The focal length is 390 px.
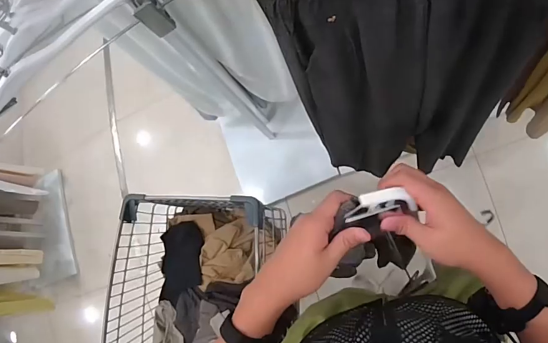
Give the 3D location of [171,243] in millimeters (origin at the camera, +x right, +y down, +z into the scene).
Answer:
(-295, 199, 1052)

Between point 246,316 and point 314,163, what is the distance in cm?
111.9

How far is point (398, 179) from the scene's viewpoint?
1.315ft

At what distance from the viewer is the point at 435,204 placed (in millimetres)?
387

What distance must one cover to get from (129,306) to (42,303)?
1.23 m

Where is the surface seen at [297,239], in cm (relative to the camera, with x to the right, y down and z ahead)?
(2.5, 7.4, 41.7)

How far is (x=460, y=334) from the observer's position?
38.1cm

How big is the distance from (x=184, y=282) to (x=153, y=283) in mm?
92

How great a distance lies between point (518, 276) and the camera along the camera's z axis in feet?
1.16

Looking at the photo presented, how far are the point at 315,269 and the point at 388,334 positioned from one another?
10.7cm

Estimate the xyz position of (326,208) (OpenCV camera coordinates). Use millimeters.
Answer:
(58, 40, 418)

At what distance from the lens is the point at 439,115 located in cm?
62.7

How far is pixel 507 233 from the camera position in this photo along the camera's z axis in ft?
4.49

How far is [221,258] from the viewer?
39.31 inches

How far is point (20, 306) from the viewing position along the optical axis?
175.9 cm

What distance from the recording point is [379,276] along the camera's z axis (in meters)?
1.45
